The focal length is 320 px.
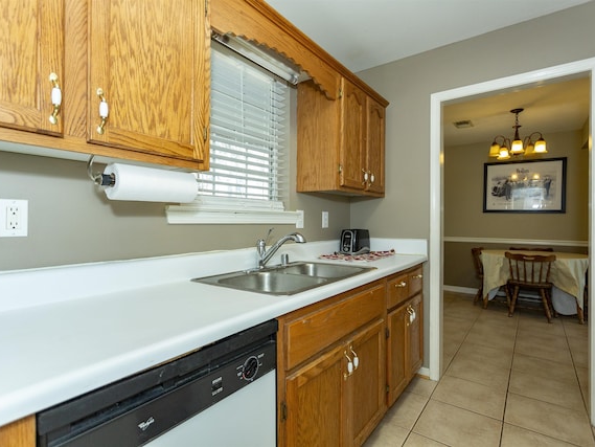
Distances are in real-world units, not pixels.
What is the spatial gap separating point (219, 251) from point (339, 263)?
0.74m

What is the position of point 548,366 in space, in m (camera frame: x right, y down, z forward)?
(1.95, 1.11, 2.47)

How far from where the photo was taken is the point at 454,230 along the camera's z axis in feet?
16.9

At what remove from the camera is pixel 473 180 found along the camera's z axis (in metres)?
5.01

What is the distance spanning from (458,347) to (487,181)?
3.04m

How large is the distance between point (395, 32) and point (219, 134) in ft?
4.56

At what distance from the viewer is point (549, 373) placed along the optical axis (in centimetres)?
237

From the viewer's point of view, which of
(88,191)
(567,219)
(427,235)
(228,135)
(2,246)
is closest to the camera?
(2,246)

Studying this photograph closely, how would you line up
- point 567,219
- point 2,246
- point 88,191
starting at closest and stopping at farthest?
1. point 2,246
2. point 88,191
3. point 567,219

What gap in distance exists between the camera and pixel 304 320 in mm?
1125

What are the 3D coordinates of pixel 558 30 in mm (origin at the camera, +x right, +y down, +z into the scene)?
(1560, -1147, 1900)

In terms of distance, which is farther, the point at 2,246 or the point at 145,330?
the point at 2,246

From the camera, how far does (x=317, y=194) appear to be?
7.68 feet

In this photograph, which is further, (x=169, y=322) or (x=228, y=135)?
(x=228, y=135)

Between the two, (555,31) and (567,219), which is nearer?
(555,31)

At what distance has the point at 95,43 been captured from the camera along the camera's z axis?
0.89m

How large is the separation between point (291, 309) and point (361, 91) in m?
1.69

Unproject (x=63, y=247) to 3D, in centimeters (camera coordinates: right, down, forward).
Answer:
(-78, 8, 110)

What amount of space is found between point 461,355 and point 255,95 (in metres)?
2.57

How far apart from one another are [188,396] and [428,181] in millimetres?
2121

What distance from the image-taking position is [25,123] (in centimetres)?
77

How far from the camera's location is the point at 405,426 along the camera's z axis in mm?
1783

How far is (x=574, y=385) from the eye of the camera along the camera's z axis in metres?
2.17
